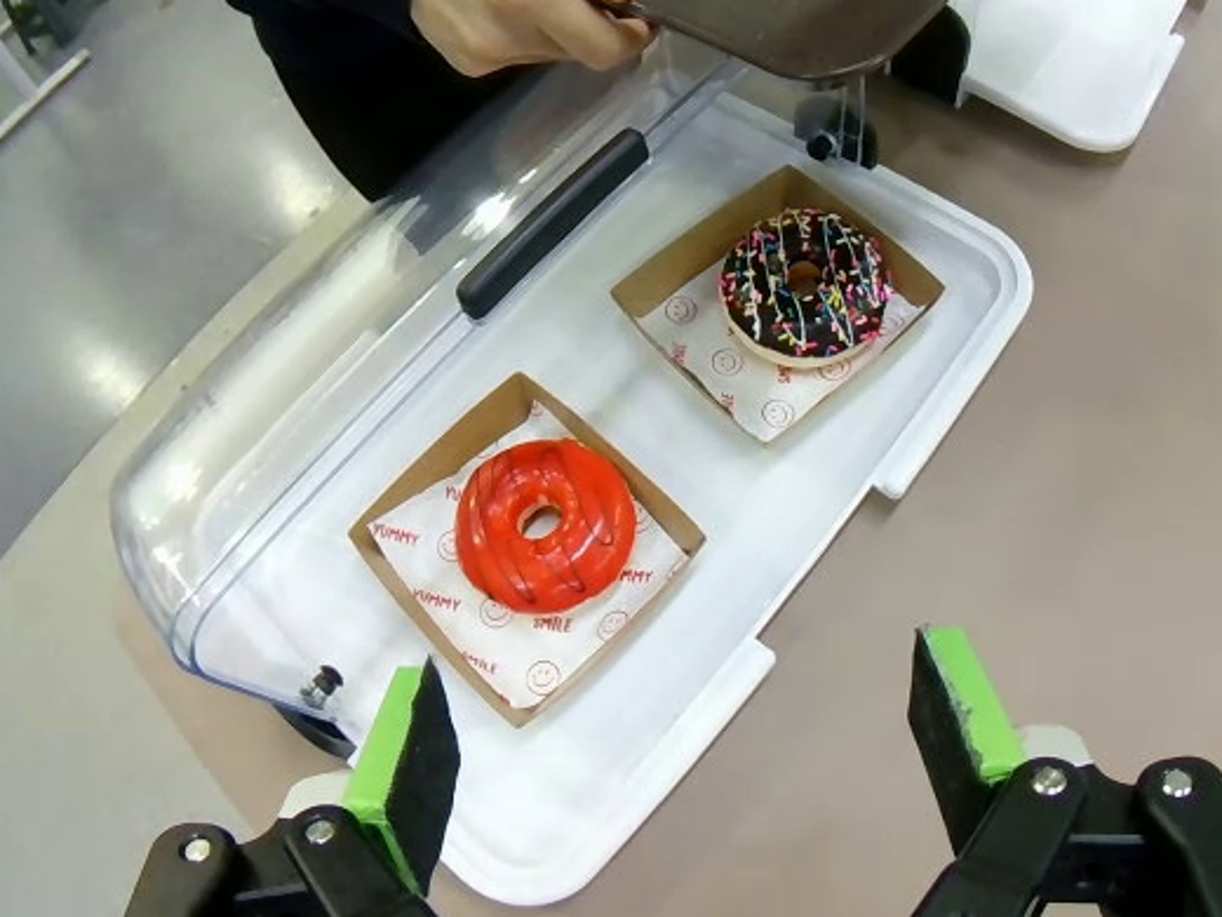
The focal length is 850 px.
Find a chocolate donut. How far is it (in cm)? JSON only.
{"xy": [804, 285], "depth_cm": 45.5}
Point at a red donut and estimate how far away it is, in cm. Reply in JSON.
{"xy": [544, 574], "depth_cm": 39.8}
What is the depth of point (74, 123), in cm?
209.5
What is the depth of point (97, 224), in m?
1.869
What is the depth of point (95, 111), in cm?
209.9
